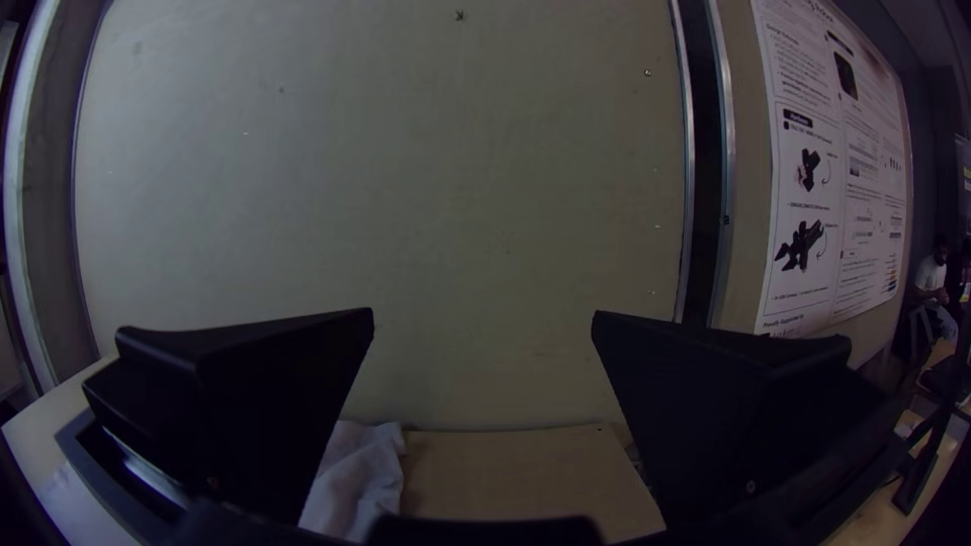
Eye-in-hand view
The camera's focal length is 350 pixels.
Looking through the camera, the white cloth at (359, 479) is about 0.362 m away.
